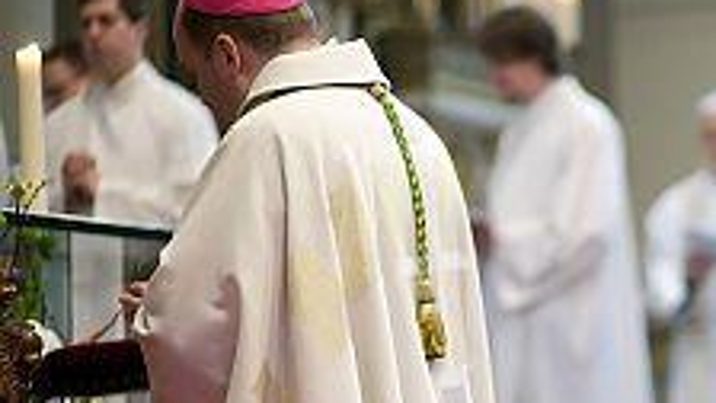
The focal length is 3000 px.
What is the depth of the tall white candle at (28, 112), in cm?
637.5
